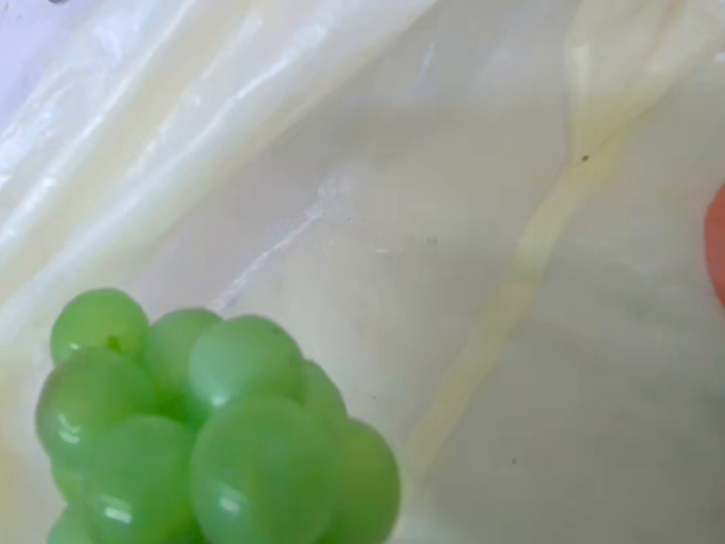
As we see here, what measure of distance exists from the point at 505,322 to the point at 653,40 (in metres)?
0.08

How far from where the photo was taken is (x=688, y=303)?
0.17 m

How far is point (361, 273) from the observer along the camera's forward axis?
0.21 m

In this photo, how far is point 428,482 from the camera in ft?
0.63

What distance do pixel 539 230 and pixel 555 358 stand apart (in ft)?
0.10

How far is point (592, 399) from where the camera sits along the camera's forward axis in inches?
7.11

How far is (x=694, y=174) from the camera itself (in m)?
0.18

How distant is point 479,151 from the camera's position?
20.2 cm

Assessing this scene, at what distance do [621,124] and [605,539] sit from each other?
0.10 meters

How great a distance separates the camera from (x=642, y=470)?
174 millimetres

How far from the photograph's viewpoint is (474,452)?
190mm

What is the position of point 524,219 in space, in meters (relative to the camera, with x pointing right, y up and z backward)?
(0.042, 0.014, -0.194)

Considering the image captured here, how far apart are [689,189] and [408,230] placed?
7.2 cm

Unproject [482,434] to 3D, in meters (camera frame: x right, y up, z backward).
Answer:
(0.030, -0.040, -0.190)

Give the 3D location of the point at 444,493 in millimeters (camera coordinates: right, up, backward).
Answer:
(20, -55, -191)

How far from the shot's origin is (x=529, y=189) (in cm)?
19.5
